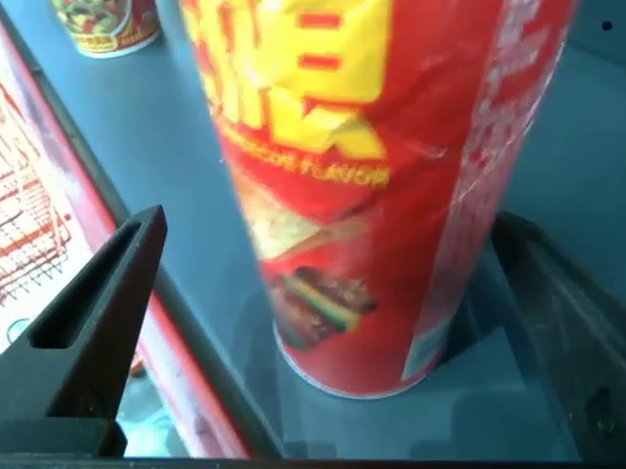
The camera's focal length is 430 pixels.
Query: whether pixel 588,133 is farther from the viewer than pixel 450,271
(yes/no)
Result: yes
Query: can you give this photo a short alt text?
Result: a red can with yellow lettering stands between two black gripper fingers, with part of another container behind it.
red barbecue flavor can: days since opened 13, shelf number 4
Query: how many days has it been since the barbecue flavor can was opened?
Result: it's been 13 days since it was opened.
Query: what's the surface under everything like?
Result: a flat, blue-grey surface
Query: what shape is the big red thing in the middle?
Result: a tall cylinder
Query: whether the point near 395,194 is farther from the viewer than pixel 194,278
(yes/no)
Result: no
